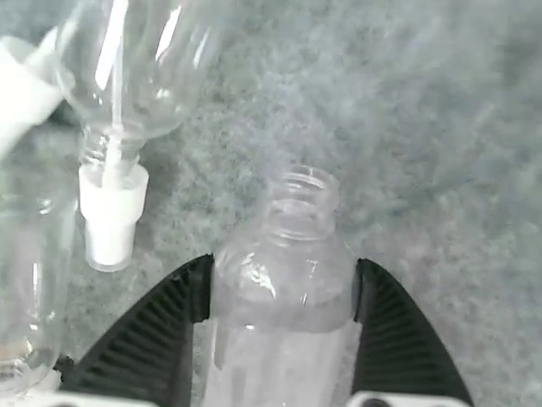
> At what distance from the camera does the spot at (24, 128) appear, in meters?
0.143 meters.
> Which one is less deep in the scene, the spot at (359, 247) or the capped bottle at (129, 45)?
The capped bottle at (129, 45).
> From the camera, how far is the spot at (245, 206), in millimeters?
169 millimeters.
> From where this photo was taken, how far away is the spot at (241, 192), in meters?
0.166 meters.
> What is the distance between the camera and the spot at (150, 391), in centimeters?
8.3 centimeters.
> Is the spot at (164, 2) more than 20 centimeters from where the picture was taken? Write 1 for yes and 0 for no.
0
